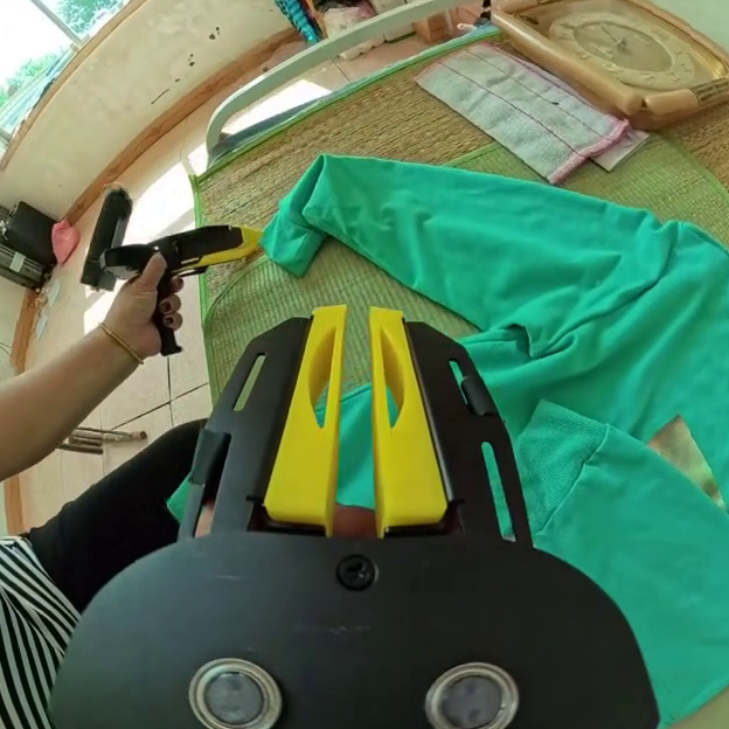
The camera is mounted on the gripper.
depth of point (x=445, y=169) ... 12.2 inches.
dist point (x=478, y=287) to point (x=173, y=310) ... 11.9 inches.
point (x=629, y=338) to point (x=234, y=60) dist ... 102.4 inches.
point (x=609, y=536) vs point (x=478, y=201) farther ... Point (x=478, y=201).
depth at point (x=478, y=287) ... 10.8 inches.
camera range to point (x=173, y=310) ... 11.9 inches.
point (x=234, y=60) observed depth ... 57.9 inches.
